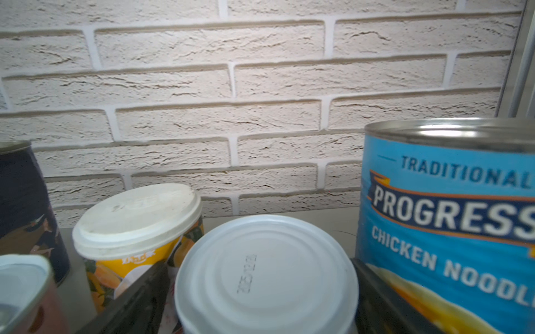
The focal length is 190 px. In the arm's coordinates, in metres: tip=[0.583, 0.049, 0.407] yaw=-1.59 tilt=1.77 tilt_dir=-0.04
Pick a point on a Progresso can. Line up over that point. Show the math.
Progresso can: at (446, 237)
Going straight down, the gripper lands at: (254, 269)
Offset right in the picture ≈ 0.071 m
Offset up in the picture ≈ -0.021 m, ignoring height (the point only appears above the landing spot because of the viewpoint)
Picture right, in the arm's axes = (cos(yaw), sin(yaw)) = (cos(-1.59), sin(-1.59)) = (-0.019, -1.000)
Picture up, in the arm's axes = (-sin(yaw), cos(yaw)) = (1.000, -0.019)
Move = offset right × picture right + offset up × picture up = 0.071 × (-0.019, -1.000) + (-0.021) × (1.000, -0.019) = (-0.022, -0.071) m
New position = tip + move = (0.583, 0.049) + (-0.022, -0.071) = (0.561, -0.022) m
Length of the move = √((-0.022)² + (-0.071)²) = 0.074 m
Lined up before moving (within 0.02 m)? 0.074 ≥ 0.02, so no
